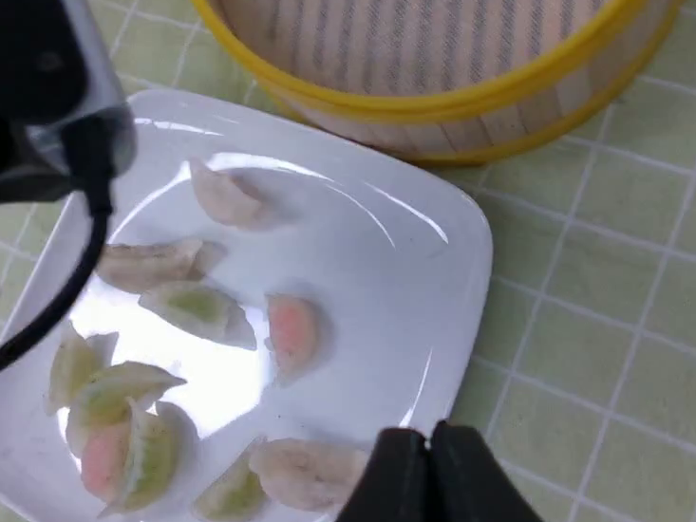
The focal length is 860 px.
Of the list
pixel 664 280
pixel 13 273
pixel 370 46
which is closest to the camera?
pixel 664 280

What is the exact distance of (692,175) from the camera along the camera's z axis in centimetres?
40.1

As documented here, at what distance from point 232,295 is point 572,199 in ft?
0.591

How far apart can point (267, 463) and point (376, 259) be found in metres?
0.112

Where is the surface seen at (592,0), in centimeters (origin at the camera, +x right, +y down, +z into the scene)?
(11.6, -12.4, 40.7)

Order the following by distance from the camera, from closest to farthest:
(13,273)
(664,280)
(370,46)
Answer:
(664,280) → (370,46) → (13,273)

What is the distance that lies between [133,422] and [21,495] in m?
0.068

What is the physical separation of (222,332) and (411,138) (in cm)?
13.9

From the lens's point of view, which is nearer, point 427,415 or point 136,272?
point 427,415

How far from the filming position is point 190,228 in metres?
0.469

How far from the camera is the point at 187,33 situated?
20.10 inches

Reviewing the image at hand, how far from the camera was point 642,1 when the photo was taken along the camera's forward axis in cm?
36.9

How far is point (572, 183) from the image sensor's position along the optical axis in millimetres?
418

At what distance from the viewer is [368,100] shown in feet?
1.270

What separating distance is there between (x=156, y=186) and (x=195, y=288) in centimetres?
6.7

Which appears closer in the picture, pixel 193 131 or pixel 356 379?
pixel 356 379

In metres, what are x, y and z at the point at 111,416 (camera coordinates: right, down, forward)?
(-0.120, 0.079, 0.449)

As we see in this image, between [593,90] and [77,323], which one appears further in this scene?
[77,323]

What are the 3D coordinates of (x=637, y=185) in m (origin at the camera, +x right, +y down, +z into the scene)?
(0.139, -0.036, 0.408)

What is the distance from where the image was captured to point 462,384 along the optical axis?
0.410 m

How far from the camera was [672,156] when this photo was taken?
1.333 feet

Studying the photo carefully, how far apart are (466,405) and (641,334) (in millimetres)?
88

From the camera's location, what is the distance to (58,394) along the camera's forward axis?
1.509ft
